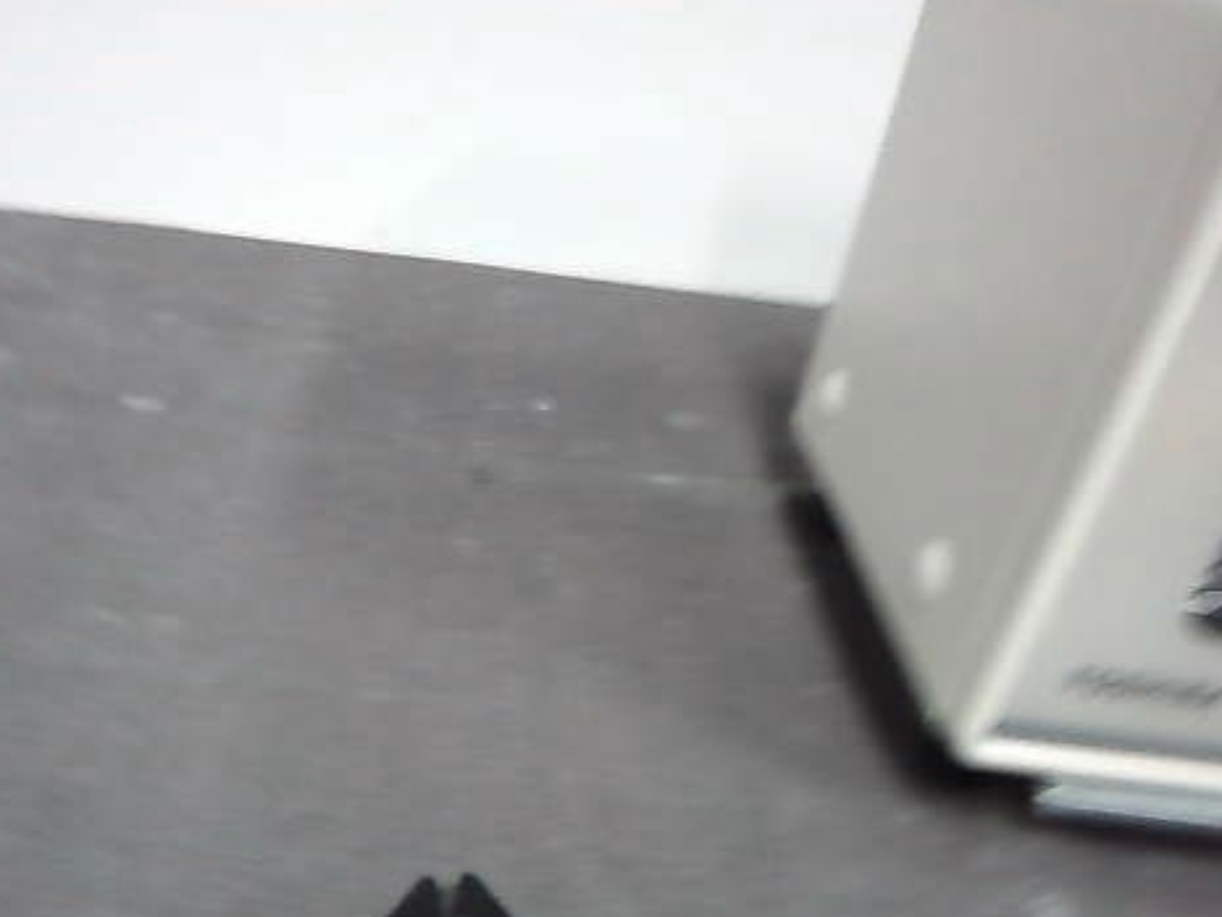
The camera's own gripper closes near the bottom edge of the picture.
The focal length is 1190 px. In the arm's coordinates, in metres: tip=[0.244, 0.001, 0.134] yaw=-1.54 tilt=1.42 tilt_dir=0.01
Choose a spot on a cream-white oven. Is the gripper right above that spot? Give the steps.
Cream-white oven: at (1063, 384)
Where the gripper would land: below the picture
Gap right in the picture ≈ 0.143 m
Gap up in the picture ≈ 0.182 m
Picture right, in the arm's axes = (cos(yaw), sin(yaw)) = (cos(-1.54), sin(-1.54)) = (0.031, -1.000)
Picture up, in the arm's axes = (-sin(yaw), cos(yaw)) = (1.000, 0.031)
Move = gap right * picture right + gap up * picture up = 0.143 * (0.031, -1.000) + 0.182 * (1.000, 0.031) = (0.186, -0.137) m
Goal = tip + move = (0.244, 0.001) + (0.186, -0.137) = (0.430, -0.136) m
Distance to move = sqrt(0.186^2 + (-0.137)^2) = 0.231 m
Lined up (within 0.02 m)? 0.231 >= 0.02, so no
